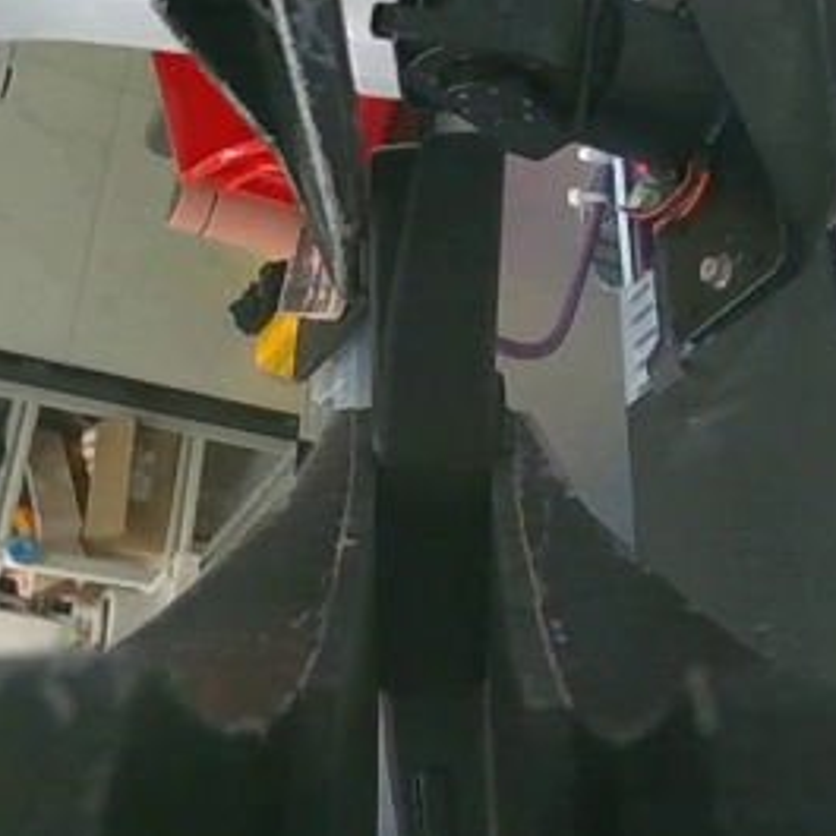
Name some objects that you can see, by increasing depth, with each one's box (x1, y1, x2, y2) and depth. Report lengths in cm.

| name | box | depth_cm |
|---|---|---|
| cardboard box | [28, 429, 85, 555] | 264.8 |
| cardboard box | [82, 416, 139, 555] | 270.1 |
| cardboard box | [117, 426, 183, 562] | 273.8 |

